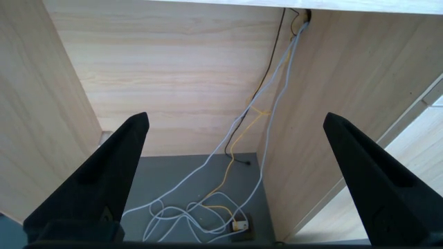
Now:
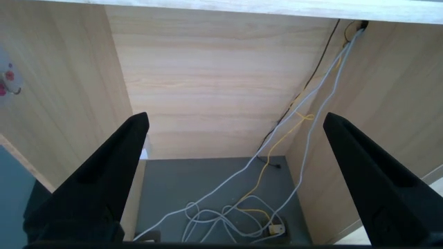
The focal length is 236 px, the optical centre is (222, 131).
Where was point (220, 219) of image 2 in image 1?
[183, 216]
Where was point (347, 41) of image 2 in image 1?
[293, 34]
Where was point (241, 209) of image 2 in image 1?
[205, 205]
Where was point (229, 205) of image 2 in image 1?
[194, 202]
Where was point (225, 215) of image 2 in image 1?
[189, 212]
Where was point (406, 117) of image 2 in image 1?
[339, 108]
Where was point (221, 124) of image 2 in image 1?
[184, 121]
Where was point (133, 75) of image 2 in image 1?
[86, 72]
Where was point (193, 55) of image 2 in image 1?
[143, 51]
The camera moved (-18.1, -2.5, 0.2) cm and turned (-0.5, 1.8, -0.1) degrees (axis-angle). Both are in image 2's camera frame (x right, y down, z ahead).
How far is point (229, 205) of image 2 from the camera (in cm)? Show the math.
Same point in image 1: (194, 202)
Lens distortion: small
Corrected for the turn = (194, 202) rotated by (0.5, -1.8, 0.1) degrees = (186, 200)
Disparity in x = 186 - 229 = -43 px
Pixels from centre = 186 - 222 = -36 px
Depth = (focal length × move right - pixels from centre × move ahead) / disparity = (236 × (-18.1) - (-36) × 0.2) / (-43) = (-4271.6 - (-7.2)) / (-43) = -4264.4 / (-43) = 99.2 cm
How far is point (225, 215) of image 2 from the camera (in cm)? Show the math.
Same point in image 1: (189, 212)
Lens distortion: small
Corrected for the turn = (189, 212) rotated by (0.5, -1.8, 0.1) degrees = (181, 210)
Disparity in x = 181 - 225 = -44 px
Pixels from centre = 181 - 222 = -41 px
Depth = (focal length × move right - pixels from centre × move ahead) / disparity = (236 × (-18.1) - (-41) × 0.2) / (-44) = (-4271.6 - (-8.2)) / (-44) = -4263.4 / (-44) = 96.9 cm
